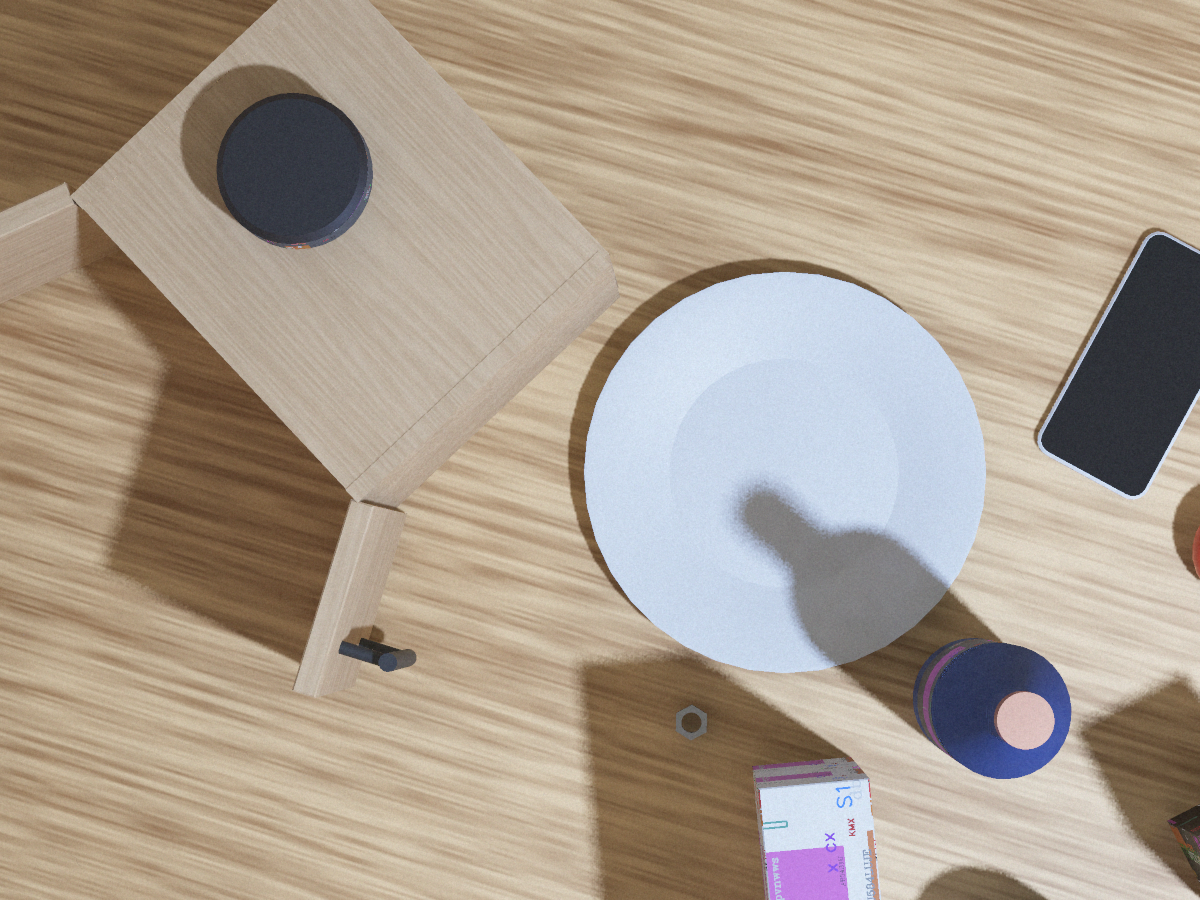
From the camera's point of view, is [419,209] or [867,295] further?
[867,295]

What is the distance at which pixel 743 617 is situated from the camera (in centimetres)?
185.8

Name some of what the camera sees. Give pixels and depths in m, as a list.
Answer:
- plate (785, 472): 1.869 m
- bottle (992, 707): 1.599 m

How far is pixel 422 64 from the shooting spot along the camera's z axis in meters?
1.698

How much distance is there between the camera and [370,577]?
1.779 metres

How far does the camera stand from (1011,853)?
73.13 inches

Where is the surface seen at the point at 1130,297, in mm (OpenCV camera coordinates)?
(331, -95, 1862)

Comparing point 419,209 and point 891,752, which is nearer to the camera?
point 419,209

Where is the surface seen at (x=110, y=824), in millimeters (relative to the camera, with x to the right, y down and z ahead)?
(-308, 236, 1878)

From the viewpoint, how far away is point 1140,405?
185.9 cm

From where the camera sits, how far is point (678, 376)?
1868mm

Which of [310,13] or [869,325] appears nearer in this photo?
[310,13]

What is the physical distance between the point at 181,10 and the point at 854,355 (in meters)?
0.481

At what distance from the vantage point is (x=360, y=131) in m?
1.698

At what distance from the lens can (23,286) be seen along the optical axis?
6.138 feet

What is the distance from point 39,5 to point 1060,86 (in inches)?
25.61

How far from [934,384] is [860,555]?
0.116 metres

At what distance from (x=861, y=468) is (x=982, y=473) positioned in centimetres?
7.6
